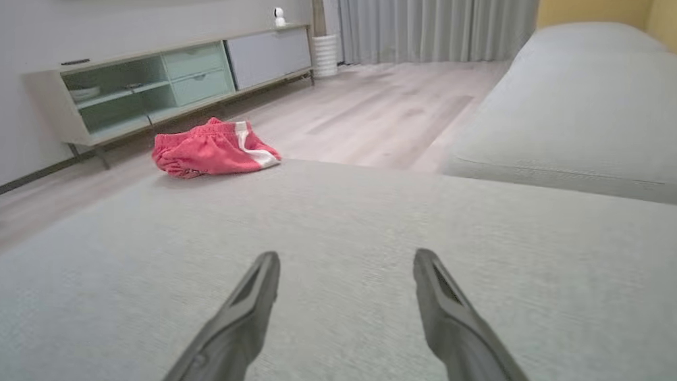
<question>As seen in the photo, which lies farther from the camera: the point at (248, 313) or the point at (202, 82)?
a) the point at (248, 313) b) the point at (202, 82)</question>
<answer>b</answer>
<question>As seen in the photo, which lies farther from the camera: the point at (175, 114) or the point at (452, 5)?
a) the point at (452, 5) b) the point at (175, 114)</question>
<answer>a</answer>
<question>As seen in the photo, which lies farther from the camera: the point at (341, 80) or the point at (502, 174)?
a) the point at (341, 80) b) the point at (502, 174)</question>
<answer>a</answer>
<question>So how far away from us is the point at (441, 74) in this picture?
a) 9.8 ft b) 17.3 ft</question>
<answer>a</answer>
<question>If I drew a straight line from the point at (441, 74) to the point at (341, 80), how long would it be?
a) 1.6 ft b) 2.9 ft</question>
<answer>b</answer>
<question>Compute the norm of the vector from the point at (502, 174) to the point at (452, 5).
a) 4.5 ft b) 11.3 ft c) 7.1 ft d) 17.8 ft</question>
<answer>b</answer>
